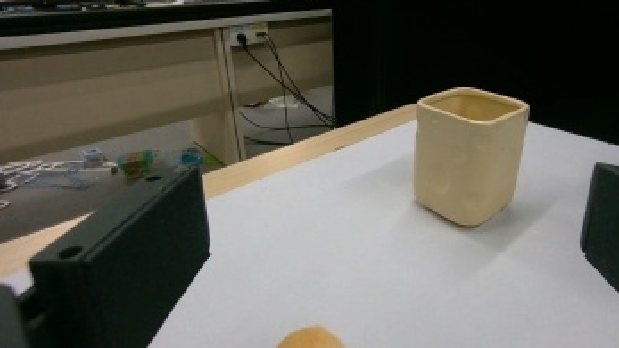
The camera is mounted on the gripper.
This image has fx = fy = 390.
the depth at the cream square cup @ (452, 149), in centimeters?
34.0 centimeters
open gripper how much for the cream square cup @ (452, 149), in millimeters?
94 millimeters
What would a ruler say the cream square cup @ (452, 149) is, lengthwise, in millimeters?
135 millimeters
